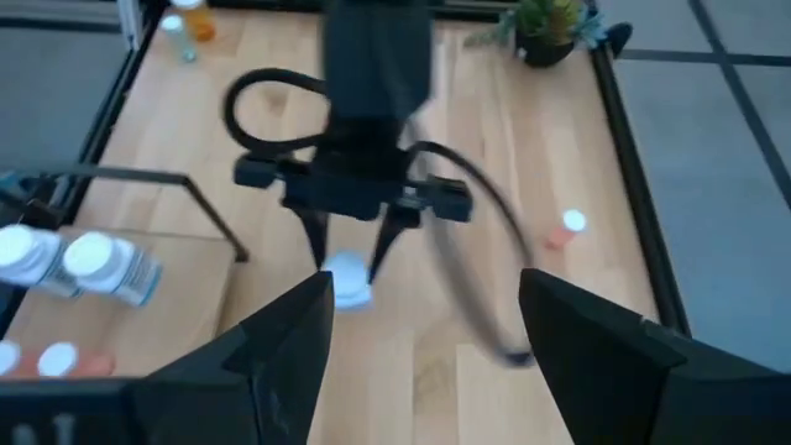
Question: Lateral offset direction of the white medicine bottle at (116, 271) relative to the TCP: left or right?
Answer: Going by the photo, left.

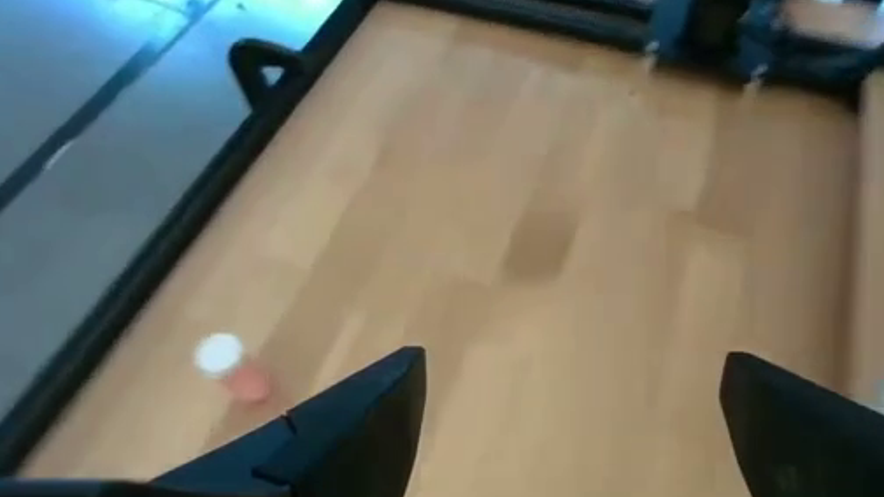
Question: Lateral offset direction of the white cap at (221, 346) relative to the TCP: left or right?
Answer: Going by the photo, left.

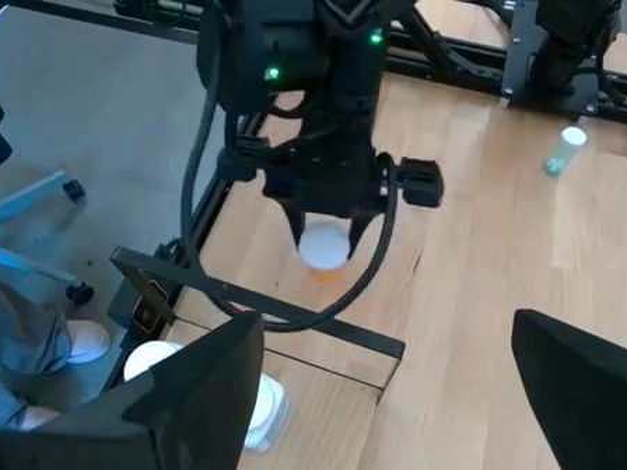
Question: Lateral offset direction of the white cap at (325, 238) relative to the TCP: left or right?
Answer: Going by the photo, left.

